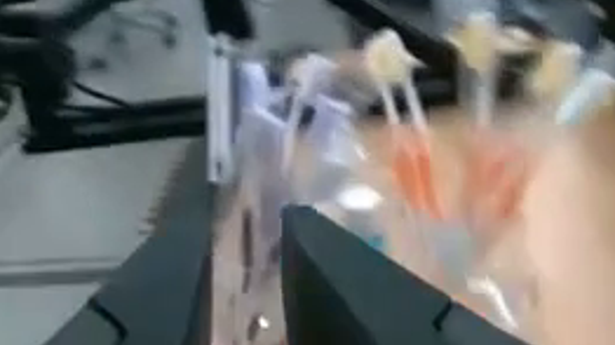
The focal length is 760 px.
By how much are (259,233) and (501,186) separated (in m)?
0.135

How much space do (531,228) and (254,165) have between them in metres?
0.247

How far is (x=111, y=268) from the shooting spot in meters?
2.171

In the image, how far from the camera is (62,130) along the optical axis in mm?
845

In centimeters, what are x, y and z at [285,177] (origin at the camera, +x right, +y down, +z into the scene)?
(-1.3, 0.2, 41.1)

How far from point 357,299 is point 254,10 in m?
0.705

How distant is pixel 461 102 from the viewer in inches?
29.93

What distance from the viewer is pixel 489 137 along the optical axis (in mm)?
445

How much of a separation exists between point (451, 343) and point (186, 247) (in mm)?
32

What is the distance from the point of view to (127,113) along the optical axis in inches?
33.77

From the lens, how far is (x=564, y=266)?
52.4 centimetres

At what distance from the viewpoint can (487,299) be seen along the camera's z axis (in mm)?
510

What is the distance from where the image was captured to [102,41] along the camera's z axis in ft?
13.101

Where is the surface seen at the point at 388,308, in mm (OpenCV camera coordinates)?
(7, 13, 78)

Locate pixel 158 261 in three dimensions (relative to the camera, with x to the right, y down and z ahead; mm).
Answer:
(-17, 10, 84)

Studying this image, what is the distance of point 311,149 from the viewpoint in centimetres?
39.8
